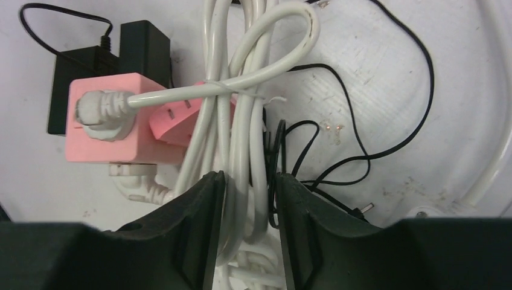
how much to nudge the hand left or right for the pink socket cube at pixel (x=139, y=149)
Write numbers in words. Left: seventy millimetres.
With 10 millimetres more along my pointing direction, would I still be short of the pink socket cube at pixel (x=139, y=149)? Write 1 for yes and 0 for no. 1
